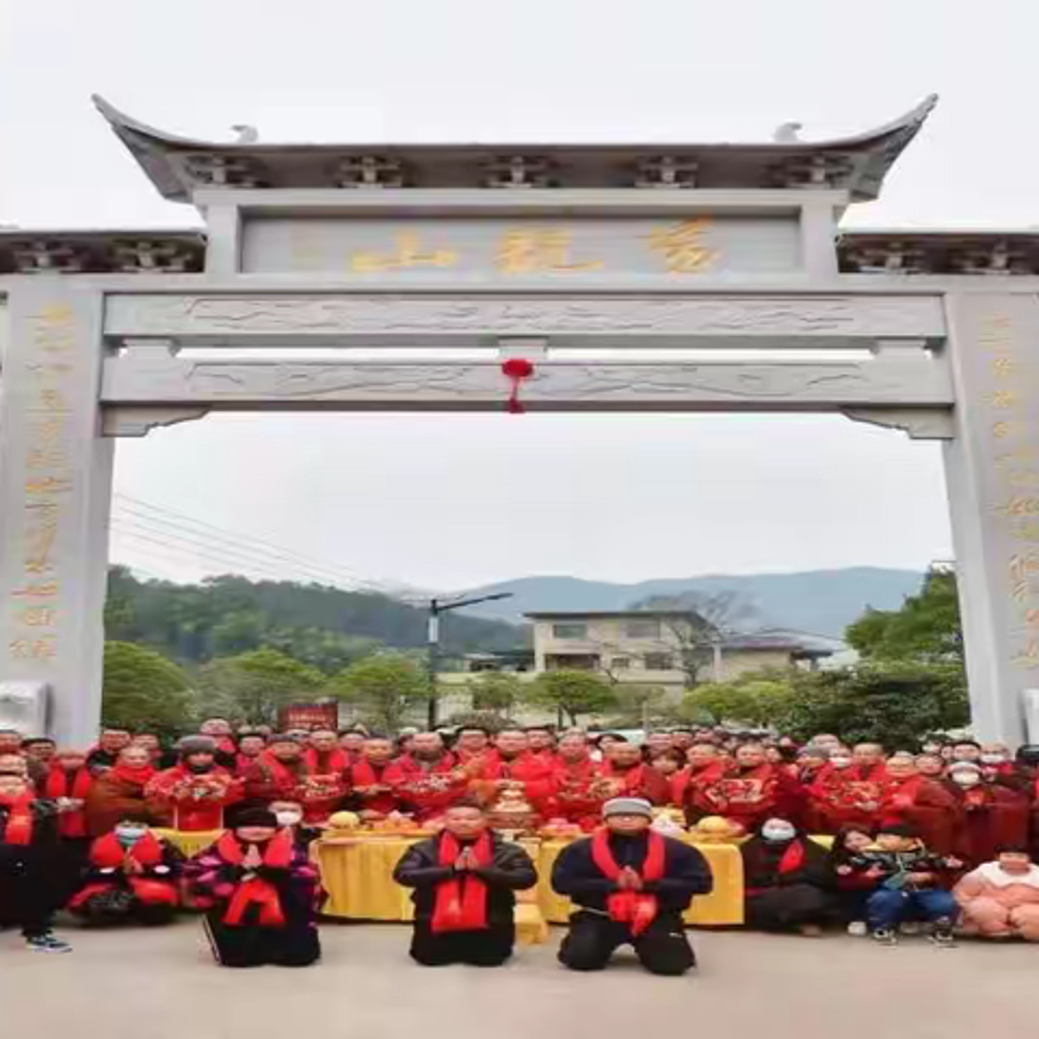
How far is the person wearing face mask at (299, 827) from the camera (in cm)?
481.1
